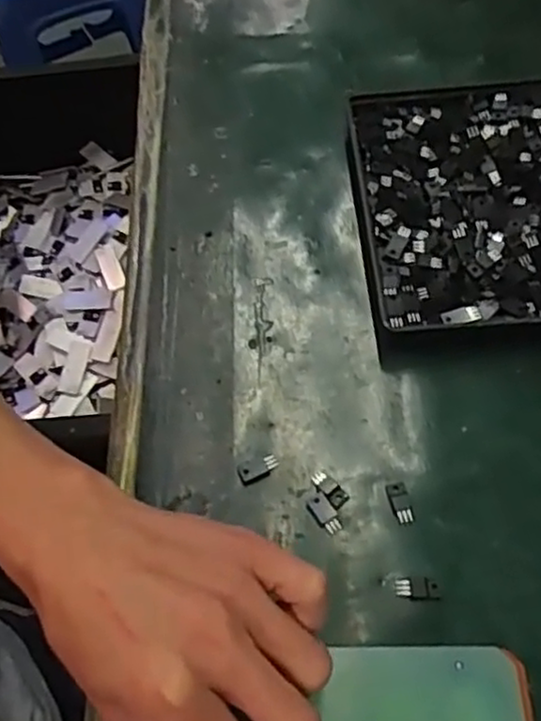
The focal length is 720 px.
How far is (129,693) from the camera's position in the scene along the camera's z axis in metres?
0.26

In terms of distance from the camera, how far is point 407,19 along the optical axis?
587 millimetres

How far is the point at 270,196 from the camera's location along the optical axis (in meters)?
0.51

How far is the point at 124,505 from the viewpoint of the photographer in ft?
1.03

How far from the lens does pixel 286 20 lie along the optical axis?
1.963 ft

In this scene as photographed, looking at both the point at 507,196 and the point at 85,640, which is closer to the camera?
the point at 85,640

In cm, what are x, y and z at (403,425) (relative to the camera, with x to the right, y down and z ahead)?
(7.6, 3.7, 42.2)

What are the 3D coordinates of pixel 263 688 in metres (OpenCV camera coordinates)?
(-0.003, 0.120, 0.270)

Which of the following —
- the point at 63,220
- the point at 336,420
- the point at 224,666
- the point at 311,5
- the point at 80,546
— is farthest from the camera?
the point at 63,220

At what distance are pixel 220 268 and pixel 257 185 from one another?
0.08 meters

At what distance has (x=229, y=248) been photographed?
48.7 centimetres

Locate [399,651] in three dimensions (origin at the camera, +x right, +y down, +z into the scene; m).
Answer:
(0.059, 0.134, 0.342)

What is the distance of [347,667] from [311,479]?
102mm

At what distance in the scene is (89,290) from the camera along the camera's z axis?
2.395 ft

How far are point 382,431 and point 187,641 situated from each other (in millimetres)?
196

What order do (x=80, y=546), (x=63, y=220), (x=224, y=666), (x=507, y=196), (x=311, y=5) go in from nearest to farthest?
(x=224, y=666)
(x=80, y=546)
(x=507, y=196)
(x=311, y=5)
(x=63, y=220)

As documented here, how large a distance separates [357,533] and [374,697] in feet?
0.28

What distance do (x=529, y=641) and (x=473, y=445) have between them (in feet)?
0.34

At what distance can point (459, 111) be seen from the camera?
0.51m

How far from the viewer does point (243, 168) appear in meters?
0.52

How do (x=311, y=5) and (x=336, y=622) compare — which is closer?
(x=336, y=622)

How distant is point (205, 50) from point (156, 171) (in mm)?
135
